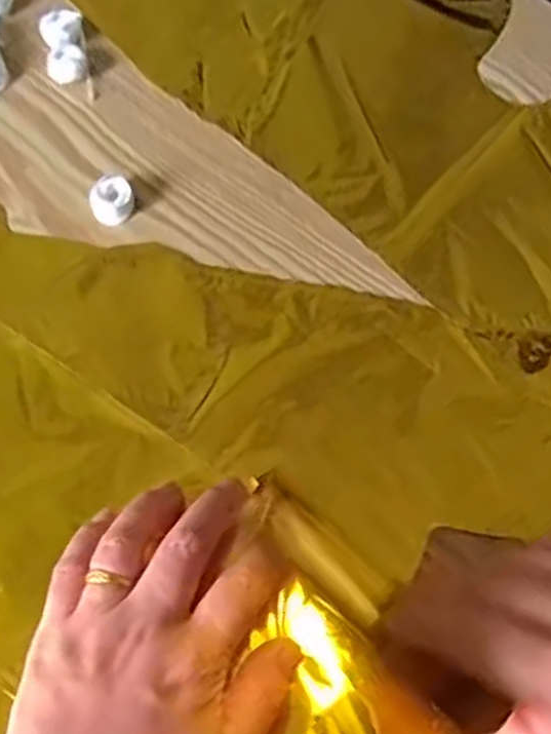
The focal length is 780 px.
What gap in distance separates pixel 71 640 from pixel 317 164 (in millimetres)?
270

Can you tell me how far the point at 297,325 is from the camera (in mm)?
381

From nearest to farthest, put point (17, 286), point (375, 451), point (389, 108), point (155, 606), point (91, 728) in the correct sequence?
point (91, 728), point (155, 606), point (375, 451), point (17, 286), point (389, 108)

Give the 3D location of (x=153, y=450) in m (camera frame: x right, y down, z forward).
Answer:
(-0.054, 0.039, 0.349)

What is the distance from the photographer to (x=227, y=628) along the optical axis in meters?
0.28

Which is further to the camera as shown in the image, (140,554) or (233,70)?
(233,70)

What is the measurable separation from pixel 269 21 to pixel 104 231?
0.531 feet

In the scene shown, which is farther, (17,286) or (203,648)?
(17,286)

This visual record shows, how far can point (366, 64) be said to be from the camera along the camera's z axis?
0.46 meters

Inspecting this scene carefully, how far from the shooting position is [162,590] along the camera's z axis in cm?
28.3

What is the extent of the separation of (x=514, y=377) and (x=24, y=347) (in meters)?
0.23

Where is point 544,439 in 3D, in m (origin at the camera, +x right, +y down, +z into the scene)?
(0.121, 0.034, 0.351)

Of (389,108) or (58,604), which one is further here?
(389,108)

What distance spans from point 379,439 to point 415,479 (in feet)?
0.08

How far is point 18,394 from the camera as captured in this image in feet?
1.19

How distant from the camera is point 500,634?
230mm

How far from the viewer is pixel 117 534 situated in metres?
0.30

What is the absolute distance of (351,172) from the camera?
427 millimetres

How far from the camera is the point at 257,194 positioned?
421 millimetres

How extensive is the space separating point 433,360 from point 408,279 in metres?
0.05

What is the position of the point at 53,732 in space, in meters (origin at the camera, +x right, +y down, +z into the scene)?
(-0.077, 0.126, 0.253)

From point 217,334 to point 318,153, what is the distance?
119 mm

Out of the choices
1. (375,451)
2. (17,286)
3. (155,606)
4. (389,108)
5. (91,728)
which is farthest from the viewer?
(389,108)
